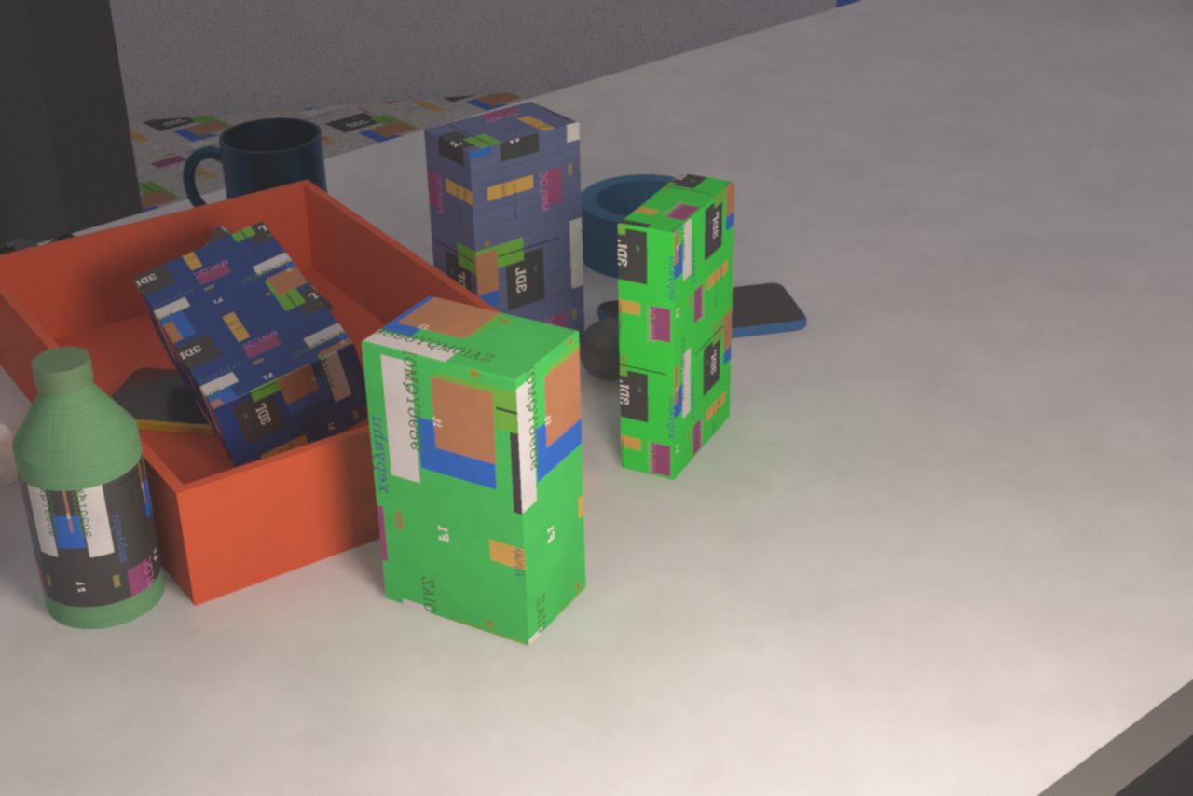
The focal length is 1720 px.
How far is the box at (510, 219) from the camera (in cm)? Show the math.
Real span ≈ 10.5 cm
Endpoints: (431, 222), (581, 218)
Span in pixels = sqrt((581 - 431)^2 + (222 - 218)^2) = 150 px
Distance from the camera = focal length * real span / span in pixels = 1720 * 10.5 / 150 = 120.4 cm
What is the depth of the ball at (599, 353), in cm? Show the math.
Real span ≈ 3.9 cm
Endpoints: (599, 321), (599, 377)
Span in pixels = 377 - 321 = 56 px
Distance from the camera = focal length * real span / span in pixels = 1720 * 3.9 / 56 = 119.8 cm
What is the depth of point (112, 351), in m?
1.248
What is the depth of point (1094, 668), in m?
0.909
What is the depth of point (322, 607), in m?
0.971
